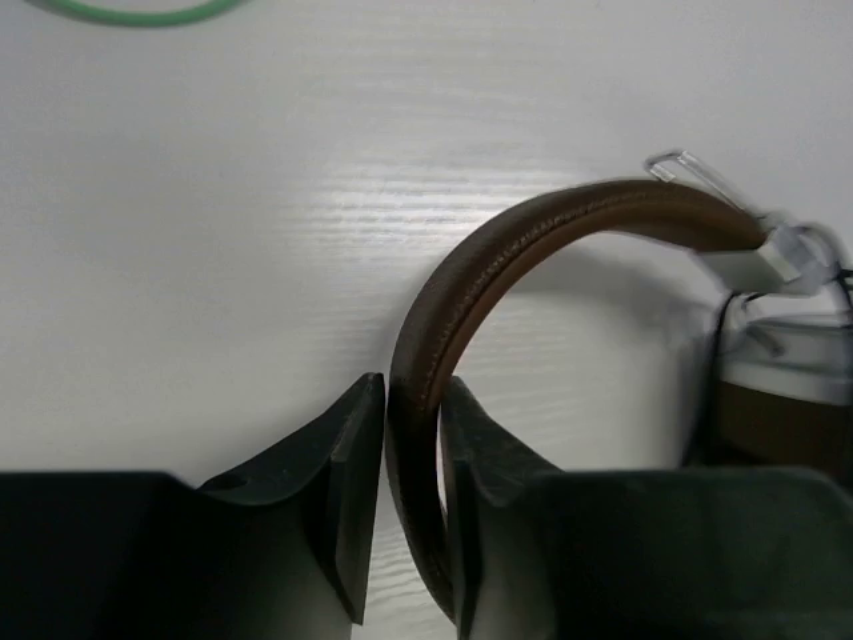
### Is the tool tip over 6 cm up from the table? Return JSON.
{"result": false}

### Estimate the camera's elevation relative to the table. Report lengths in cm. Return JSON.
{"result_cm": 17.2}

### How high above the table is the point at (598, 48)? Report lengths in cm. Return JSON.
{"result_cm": 0.0}

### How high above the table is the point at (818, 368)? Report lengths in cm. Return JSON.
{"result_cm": 5.4}

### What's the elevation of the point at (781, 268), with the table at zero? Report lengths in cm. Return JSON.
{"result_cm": 5.4}

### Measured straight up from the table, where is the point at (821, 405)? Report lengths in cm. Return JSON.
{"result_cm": 5.5}

